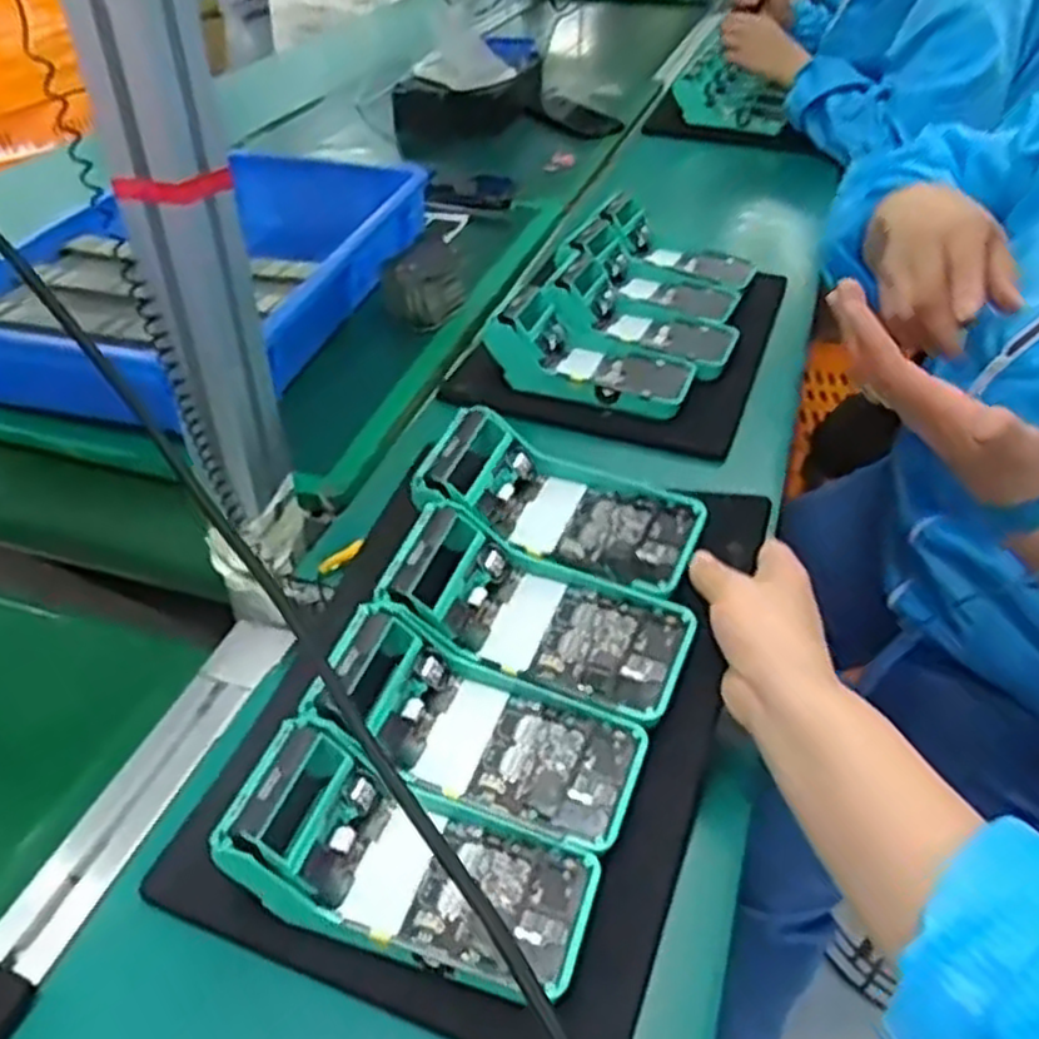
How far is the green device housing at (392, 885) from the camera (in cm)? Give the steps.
Edges: (240, 790), (576, 958)
Real size ≈ 18.4 cm
Size in the image = √((576 - 240)² + (958 - 790)²) = 376 px
Focal length ≈ 900 px
Depth = focal length · real size / size in the image = 900 · 18.4 / 376 = 44.0 cm
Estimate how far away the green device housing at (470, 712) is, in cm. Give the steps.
Edges: (331, 657), (629, 805)
Real size ≈ 17.7 cm
Size in the image = √((629 - 331)² + (805 - 657)²) = 333 px
Depth = focal length · real size / size in the image = 900 · 17.7 / 333 = 47.8 cm
